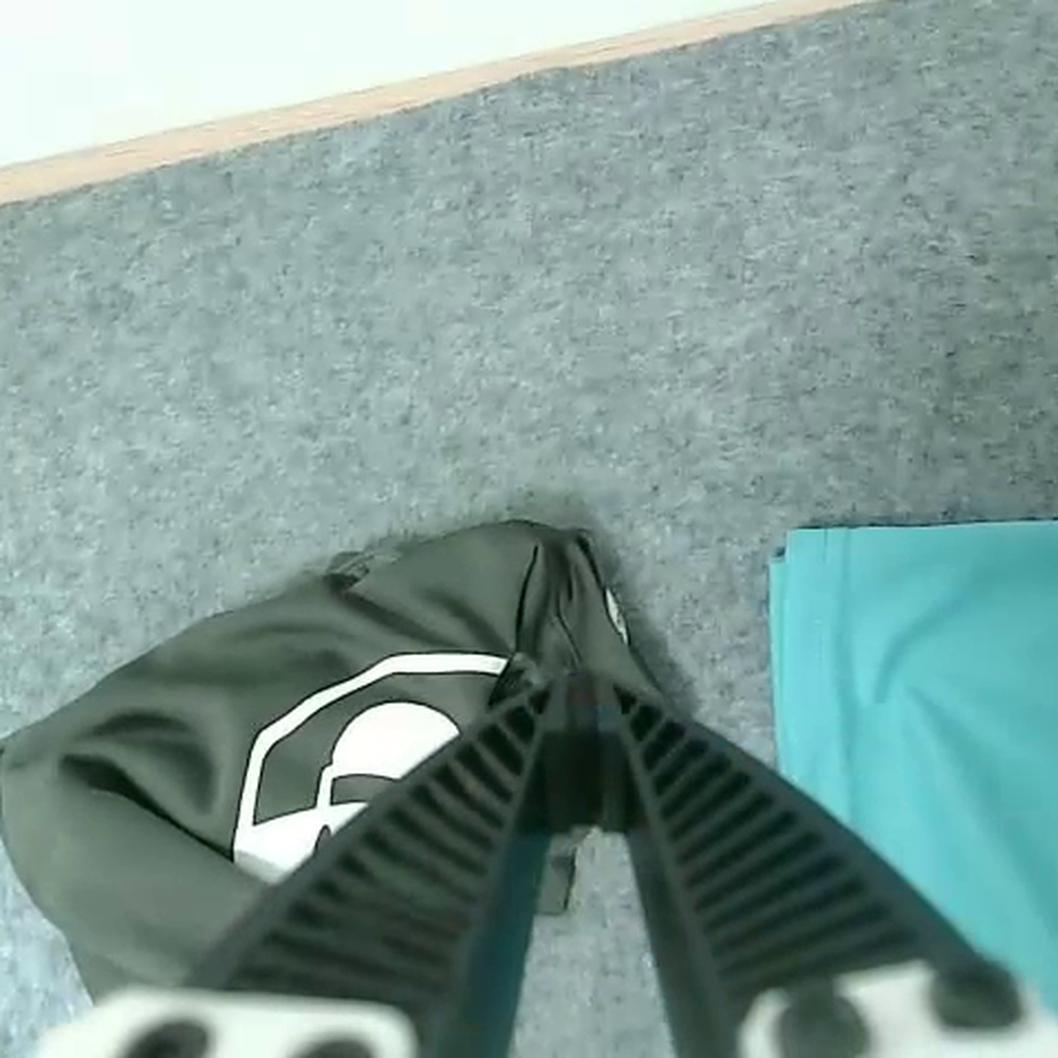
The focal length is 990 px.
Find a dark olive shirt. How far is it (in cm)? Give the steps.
Pixel: (217, 750)
Opposite edges: (32, 896), (594, 556)
Apparent size = sqrt((594 - 32)**2 + (896 - 556)**2) = 657 px
Actual size ~ 18.0 cm
Distance from the camera = focal length * actual size / apparent size = 990 * 18.0 / 657 = 27.1 cm
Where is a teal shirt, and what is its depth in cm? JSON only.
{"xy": [1056, 750], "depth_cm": 28.5}
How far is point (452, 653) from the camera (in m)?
0.287
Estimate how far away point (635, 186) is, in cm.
35.2
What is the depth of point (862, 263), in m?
0.330
